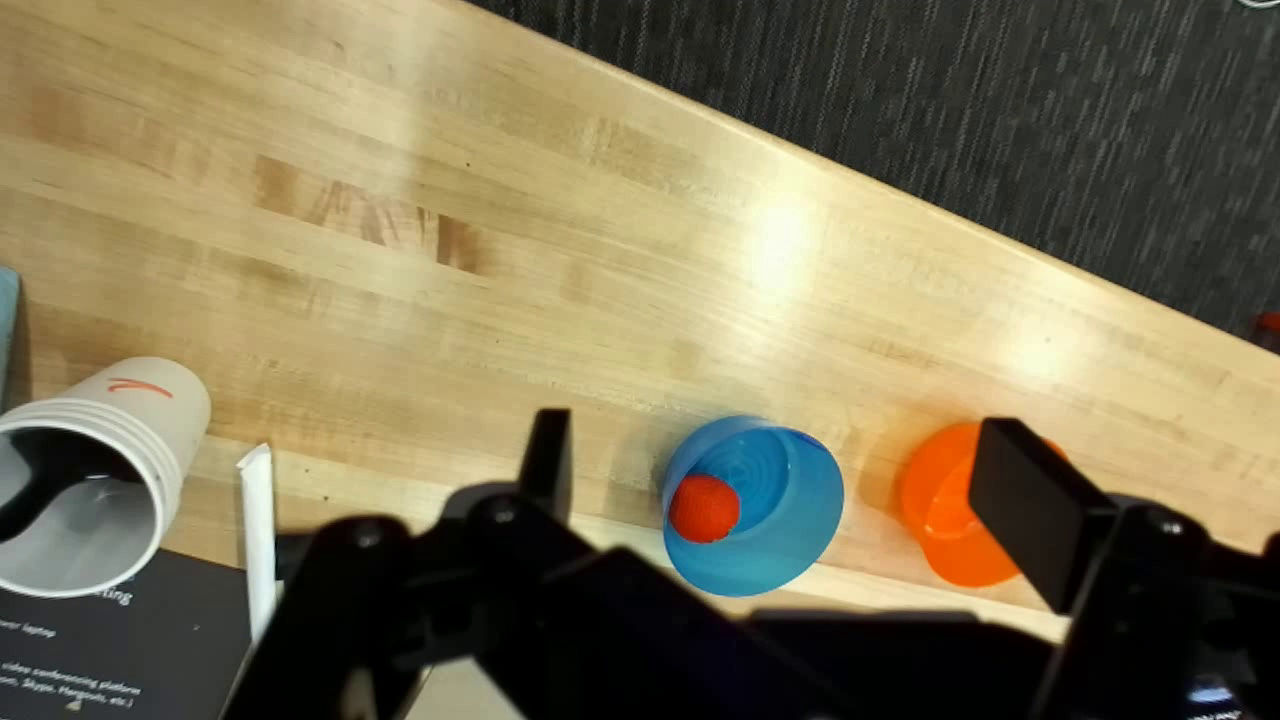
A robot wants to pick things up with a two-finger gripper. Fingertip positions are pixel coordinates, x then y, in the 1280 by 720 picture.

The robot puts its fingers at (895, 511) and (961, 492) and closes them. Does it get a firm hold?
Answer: Yes

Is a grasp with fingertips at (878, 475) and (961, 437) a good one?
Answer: No

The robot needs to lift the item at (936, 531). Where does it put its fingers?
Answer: [[890, 520], [968, 489]]

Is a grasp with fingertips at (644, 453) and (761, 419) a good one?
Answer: Yes

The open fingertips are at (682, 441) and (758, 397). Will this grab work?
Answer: No

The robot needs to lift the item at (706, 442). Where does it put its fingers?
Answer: [[668, 418], [710, 455]]

